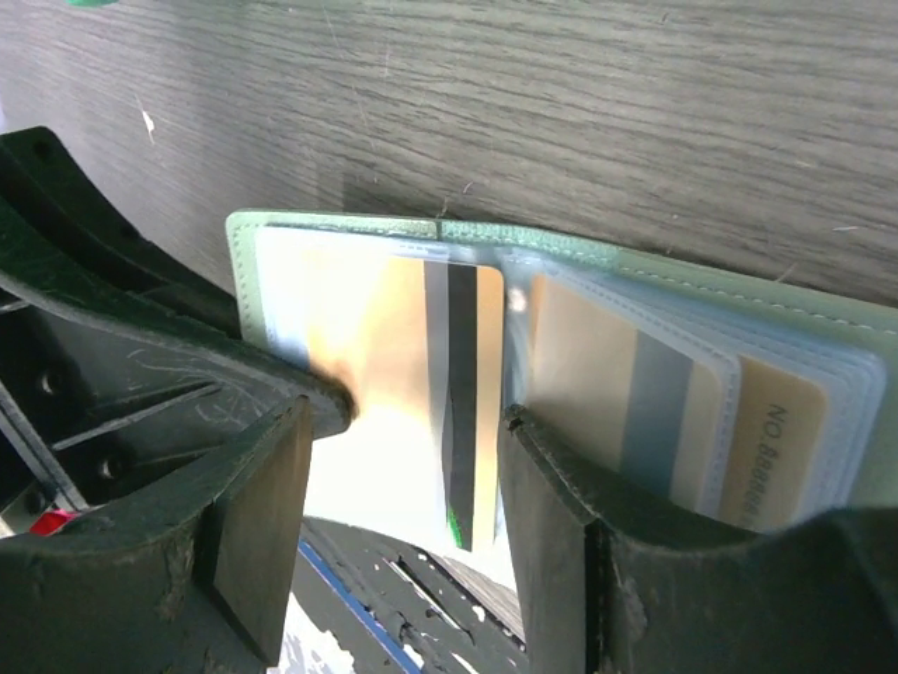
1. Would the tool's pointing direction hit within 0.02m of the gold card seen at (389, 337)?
yes
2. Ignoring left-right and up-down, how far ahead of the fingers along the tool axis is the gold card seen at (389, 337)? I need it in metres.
about 0.019m
